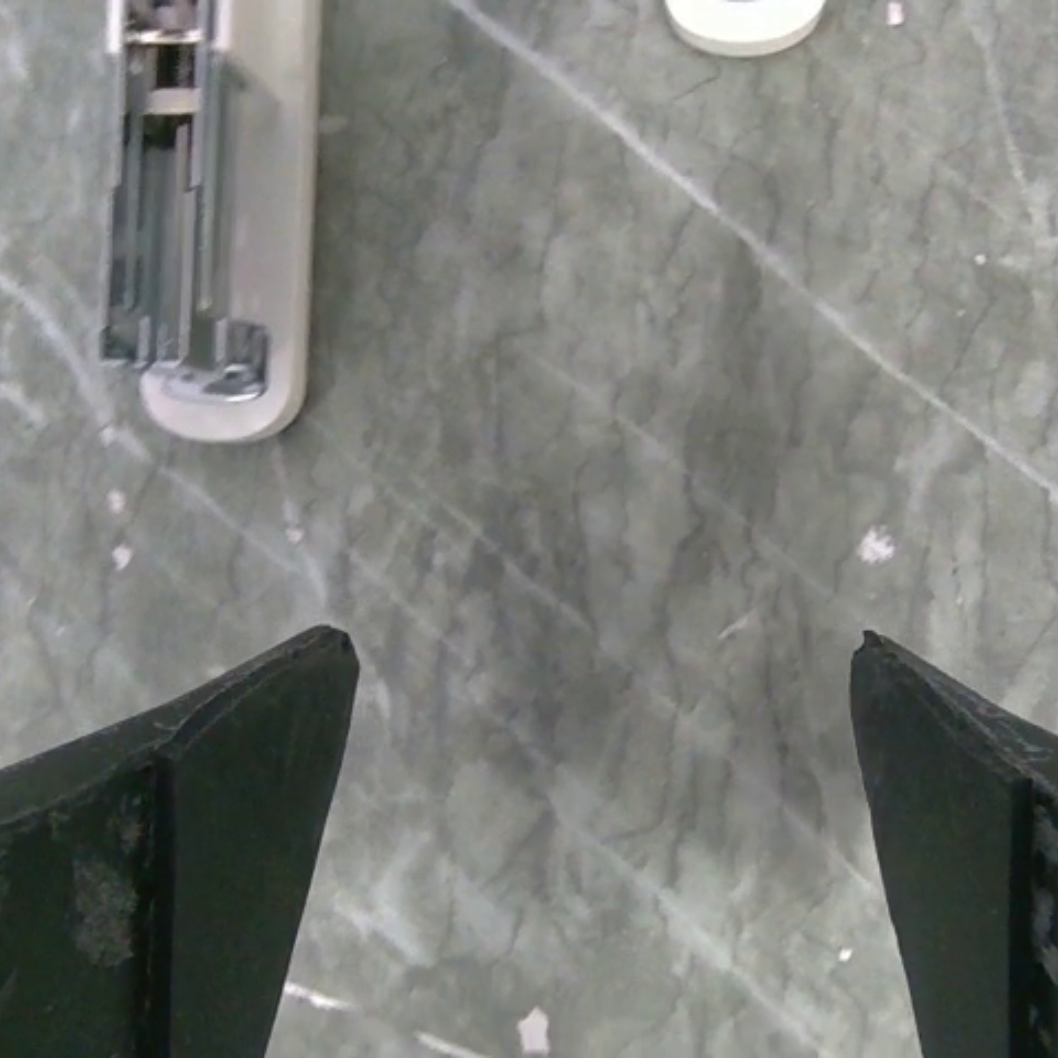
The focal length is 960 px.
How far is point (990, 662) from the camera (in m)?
0.173
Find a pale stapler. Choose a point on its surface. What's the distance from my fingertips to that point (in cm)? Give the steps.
Where the fingertips would meet: pixel (597, 647), depth ≈ 14.9 cm
Pale stapler: pixel (208, 221), depth ≈ 16.1 cm
Ahead = object depth - fingertip depth = 16.1 - 14.9 = 1.2 cm
Right of the fingertips ≈ -6.7 cm
Down from the fingertips ≈ -7.1 cm
Total distance = √(ahead² + right² + down²) = √(1.2² + (-6.7)² + (-7.1)²) = 9.8 cm
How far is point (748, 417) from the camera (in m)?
0.177
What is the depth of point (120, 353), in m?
0.153
